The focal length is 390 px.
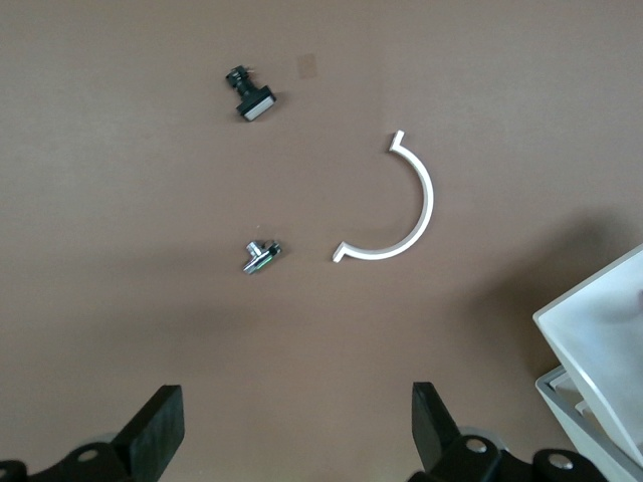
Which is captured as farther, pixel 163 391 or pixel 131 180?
pixel 131 180

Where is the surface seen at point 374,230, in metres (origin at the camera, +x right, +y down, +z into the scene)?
(0.070, -0.021, 0.549)

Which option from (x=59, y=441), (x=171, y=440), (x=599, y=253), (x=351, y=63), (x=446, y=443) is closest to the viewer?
(x=446, y=443)

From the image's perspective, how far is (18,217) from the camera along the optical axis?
549 mm

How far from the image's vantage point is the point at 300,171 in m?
0.54

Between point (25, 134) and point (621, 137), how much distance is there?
81.2cm

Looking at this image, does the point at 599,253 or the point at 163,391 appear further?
the point at 599,253

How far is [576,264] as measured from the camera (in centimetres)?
55.6

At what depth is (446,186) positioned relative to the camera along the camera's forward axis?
0.54 metres

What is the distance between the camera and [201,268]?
56.1cm

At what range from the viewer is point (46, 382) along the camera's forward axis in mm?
595

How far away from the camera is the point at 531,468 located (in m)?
0.10

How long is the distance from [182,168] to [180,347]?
0.27 metres

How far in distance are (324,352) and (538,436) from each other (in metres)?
0.36

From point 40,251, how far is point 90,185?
0.13 meters

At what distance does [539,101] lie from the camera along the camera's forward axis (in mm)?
516

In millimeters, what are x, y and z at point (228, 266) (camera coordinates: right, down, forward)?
(-138, 30, 560)

